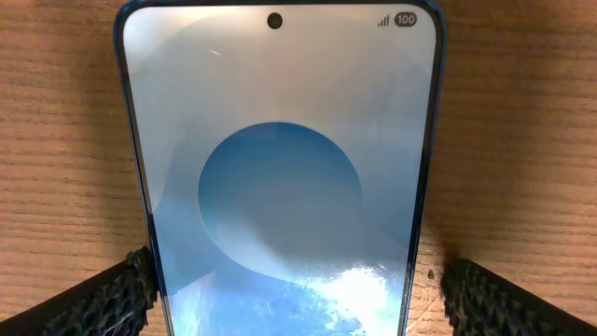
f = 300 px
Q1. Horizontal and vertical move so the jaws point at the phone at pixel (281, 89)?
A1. Translate 0.4 cm to the left and 5.8 cm up.

